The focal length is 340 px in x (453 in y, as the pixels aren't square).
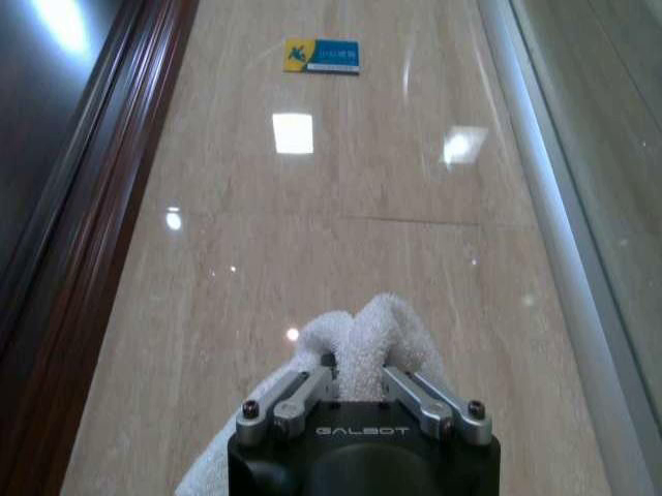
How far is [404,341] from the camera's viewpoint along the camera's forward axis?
0.186m

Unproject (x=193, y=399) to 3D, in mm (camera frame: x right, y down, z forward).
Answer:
(-141, 111, 335)

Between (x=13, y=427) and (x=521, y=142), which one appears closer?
(x=13, y=427)

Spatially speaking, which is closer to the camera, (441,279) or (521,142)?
(441,279)

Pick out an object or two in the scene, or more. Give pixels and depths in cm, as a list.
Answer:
- towel (362, 341): 18.1 cm

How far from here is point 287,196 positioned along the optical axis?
0.445 m

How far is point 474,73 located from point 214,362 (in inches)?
20.65

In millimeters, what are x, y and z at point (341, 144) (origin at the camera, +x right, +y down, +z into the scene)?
(10, -118, 489)

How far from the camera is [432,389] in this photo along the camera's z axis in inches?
6.11

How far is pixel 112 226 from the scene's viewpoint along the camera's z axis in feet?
1.286

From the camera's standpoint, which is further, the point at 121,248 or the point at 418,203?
the point at 418,203

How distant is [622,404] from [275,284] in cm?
36.0

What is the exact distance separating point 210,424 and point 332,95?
39.3cm

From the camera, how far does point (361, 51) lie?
1.910ft

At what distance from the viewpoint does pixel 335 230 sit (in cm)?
42.6

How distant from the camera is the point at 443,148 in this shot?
0.493m

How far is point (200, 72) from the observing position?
1.787 ft

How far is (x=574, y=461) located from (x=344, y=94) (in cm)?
45.6
